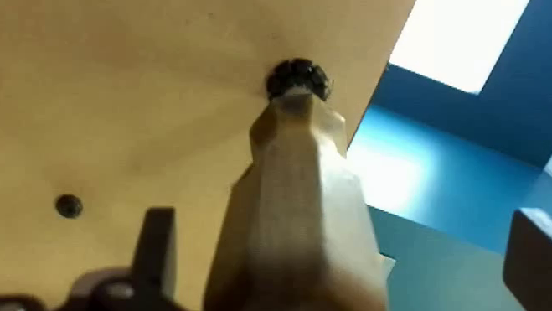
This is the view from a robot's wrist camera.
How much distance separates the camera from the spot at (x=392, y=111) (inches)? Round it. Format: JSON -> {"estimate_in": 130}
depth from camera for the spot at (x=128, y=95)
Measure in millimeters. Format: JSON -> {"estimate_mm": 298}
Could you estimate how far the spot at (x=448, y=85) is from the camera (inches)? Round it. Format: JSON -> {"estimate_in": 127}
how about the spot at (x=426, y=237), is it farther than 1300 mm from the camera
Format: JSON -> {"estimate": true}
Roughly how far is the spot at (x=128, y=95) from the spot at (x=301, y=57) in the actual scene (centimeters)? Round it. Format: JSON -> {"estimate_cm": 9}
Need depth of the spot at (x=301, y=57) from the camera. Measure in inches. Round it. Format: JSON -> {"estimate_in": 11}
